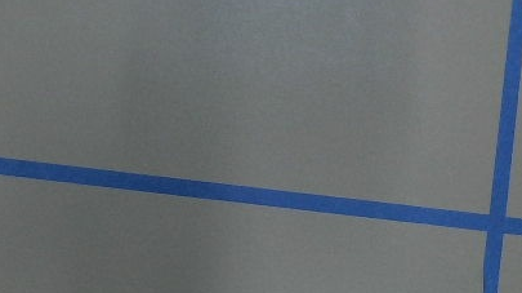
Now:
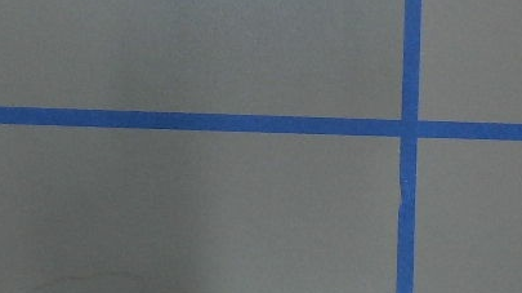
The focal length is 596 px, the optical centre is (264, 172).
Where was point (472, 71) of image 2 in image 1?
out of view
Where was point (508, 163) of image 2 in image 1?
out of view
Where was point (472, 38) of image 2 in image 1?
out of view
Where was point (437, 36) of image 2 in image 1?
out of view
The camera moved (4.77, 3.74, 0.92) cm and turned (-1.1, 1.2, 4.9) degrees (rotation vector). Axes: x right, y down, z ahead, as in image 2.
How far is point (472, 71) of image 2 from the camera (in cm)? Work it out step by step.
Same point in image 1: out of view, so can't triangulate
Estimated depth ≈ 35.0 cm
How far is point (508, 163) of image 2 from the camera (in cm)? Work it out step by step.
Same point in image 1: out of view, so can't triangulate
Estimated depth ≈ 34.9 cm
